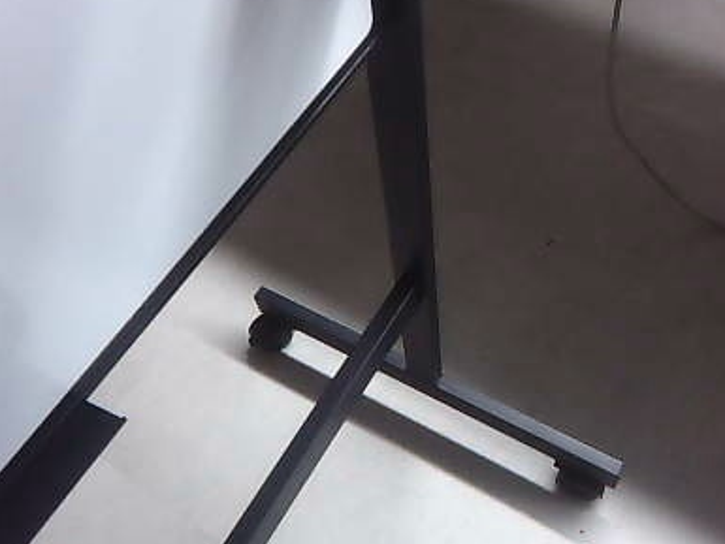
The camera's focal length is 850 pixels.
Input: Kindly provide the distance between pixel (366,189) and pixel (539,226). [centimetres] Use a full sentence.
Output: The segment joining pixel (366,189) and pixel (539,226) has a length of 28.6 centimetres.
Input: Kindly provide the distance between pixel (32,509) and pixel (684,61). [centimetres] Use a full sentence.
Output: The segment joining pixel (32,509) and pixel (684,61) has a length of 135.1 centimetres.
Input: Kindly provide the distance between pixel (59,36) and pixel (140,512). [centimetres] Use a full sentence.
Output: The segment joining pixel (59,36) and pixel (140,512) has a length of 92.1 centimetres.
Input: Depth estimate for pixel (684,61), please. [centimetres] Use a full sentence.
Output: From the lens, pixel (684,61) is about 146.9 centimetres away.
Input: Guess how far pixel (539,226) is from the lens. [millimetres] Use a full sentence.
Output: The depth of pixel (539,226) is 1317 millimetres.
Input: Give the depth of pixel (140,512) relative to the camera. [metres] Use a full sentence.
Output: Pixel (140,512) is at a depth of 1.151 metres.
